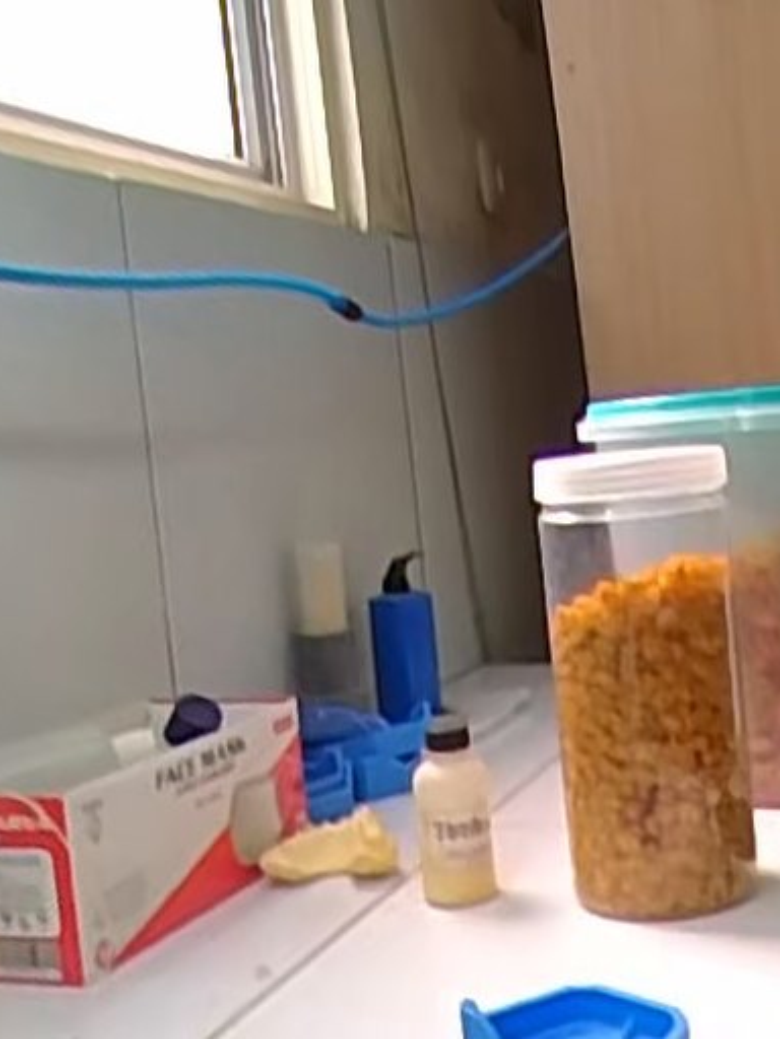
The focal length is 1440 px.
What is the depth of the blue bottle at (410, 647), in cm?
109.9
